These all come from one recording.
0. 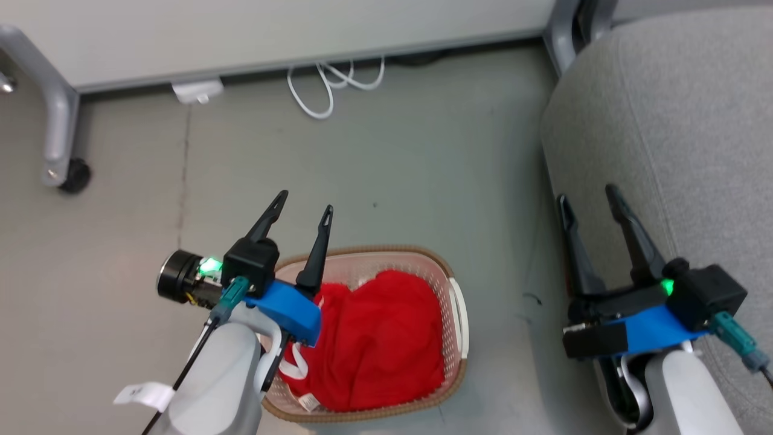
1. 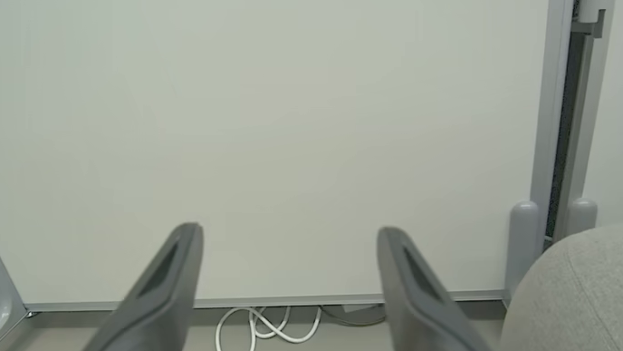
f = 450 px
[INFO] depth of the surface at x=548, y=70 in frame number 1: 59.9 centimetres
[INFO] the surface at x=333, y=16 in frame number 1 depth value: 59.8 centimetres
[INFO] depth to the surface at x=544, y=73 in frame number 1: 60.1 centimetres
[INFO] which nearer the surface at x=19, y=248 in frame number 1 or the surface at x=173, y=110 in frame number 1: The surface at x=173, y=110 in frame number 1
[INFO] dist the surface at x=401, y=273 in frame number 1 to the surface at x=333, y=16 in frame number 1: 55.5 centimetres
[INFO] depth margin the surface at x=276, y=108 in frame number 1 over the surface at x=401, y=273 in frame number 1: 56.1 centimetres
